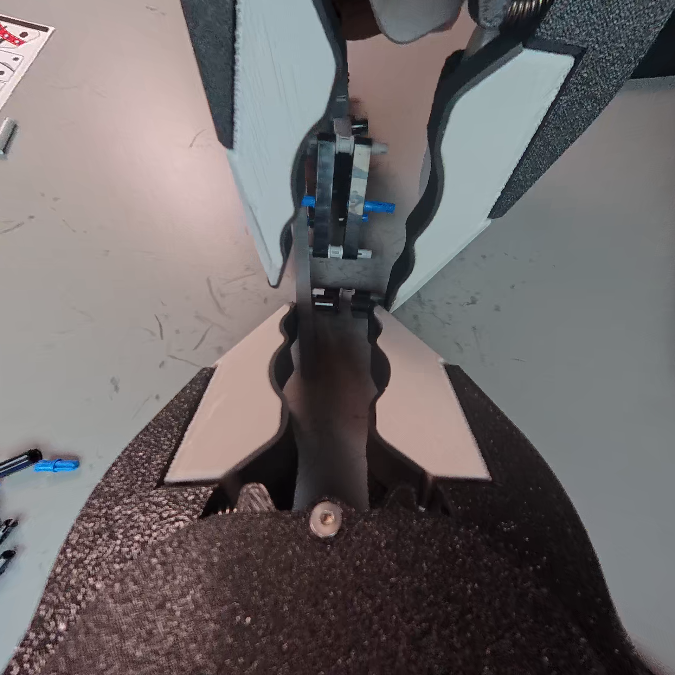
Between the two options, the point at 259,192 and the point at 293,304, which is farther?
the point at 293,304

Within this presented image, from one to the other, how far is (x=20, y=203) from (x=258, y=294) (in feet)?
0.505

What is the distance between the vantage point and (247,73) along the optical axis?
72mm

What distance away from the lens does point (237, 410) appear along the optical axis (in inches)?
3.08

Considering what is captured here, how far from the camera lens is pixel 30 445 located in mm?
138

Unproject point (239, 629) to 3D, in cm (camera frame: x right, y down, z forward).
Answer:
(-1.4, 4.1, 4.0)

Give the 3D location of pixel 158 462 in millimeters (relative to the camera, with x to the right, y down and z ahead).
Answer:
(-41, 29, 65)

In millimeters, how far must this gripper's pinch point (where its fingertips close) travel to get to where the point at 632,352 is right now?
162

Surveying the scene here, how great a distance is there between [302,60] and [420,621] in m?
0.113

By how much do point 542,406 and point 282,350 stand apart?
138mm

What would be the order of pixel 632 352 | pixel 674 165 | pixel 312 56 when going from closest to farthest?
pixel 312 56, pixel 632 352, pixel 674 165

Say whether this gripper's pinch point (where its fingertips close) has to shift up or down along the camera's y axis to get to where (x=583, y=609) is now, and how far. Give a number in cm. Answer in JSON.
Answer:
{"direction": "down", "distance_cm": 5.7}

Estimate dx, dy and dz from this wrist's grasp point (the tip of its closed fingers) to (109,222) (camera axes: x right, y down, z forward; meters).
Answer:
(-0.134, -0.053, 0.014)

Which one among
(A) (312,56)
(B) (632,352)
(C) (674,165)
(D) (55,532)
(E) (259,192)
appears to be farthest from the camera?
(C) (674,165)

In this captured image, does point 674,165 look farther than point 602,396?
Yes

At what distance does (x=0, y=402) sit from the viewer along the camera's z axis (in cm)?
14.2

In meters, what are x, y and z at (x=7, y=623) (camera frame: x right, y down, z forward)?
(-0.141, 0.122, 0.121)

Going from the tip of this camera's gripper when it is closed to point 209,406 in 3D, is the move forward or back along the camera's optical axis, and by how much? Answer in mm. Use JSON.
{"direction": "back", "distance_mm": 73}

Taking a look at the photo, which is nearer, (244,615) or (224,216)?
(244,615)

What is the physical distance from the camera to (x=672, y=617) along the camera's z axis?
0.125 meters

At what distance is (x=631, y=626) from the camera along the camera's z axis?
0.409 ft

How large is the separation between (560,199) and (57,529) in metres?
0.321

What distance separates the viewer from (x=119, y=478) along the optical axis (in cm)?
6.2

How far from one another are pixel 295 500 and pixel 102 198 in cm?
20.5

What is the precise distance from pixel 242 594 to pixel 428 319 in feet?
0.459

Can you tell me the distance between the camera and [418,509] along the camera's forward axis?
2.46 inches

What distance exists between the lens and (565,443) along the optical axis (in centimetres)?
14.2
